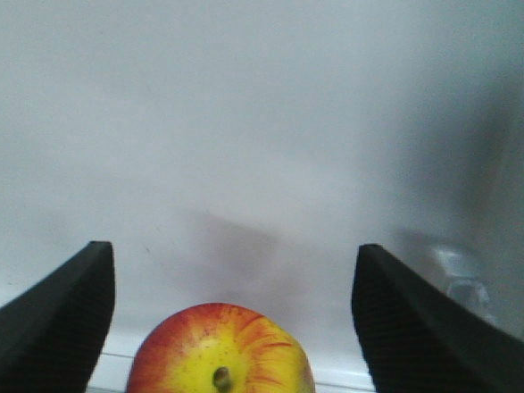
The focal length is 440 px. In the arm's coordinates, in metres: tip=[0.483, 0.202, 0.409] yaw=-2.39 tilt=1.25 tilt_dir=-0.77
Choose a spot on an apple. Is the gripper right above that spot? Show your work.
Apple: pixel (220, 357)
Spot straight below the gripper: (257, 380)
Error right in the image ≈ -0.014 m
Error up in the image ≈ 0.009 m
Image right, in the arm's axes = (cos(yaw), sin(yaw)) = (cos(-2.39), sin(-2.39)) = (-0.731, -0.683)
Image up, in the arm's axes = (-sin(yaw), cos(yaw)) = (0.683, -0.731)
Move = error right * image right + error up * image up = -0.014 * (-0.731, -0.683) + 0.009 * (0.683, -0.731) = (0.016, 0.003) m
Target = tip + move = (0.483, 0.202) + (0.016, 0.003) = (0.499, 0.205) m
Distance to move = sqrt(0.016^2 + 0.003^2) = 0.016 m
Lined up (within 0.02 m)? 0.016 < 0.02, so yes
